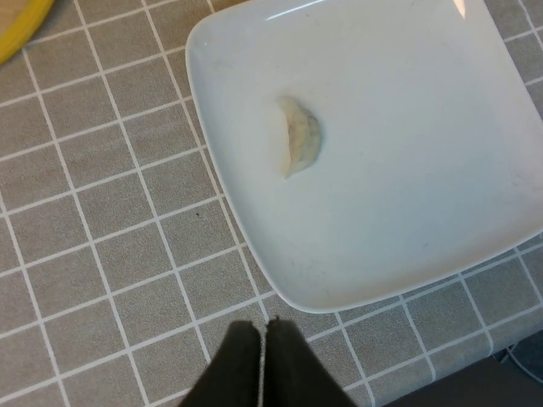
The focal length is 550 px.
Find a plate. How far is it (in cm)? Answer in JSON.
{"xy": [432, 186], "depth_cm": 40.4}
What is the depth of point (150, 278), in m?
0.379
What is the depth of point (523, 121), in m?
0.409
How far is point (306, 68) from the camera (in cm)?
41.3
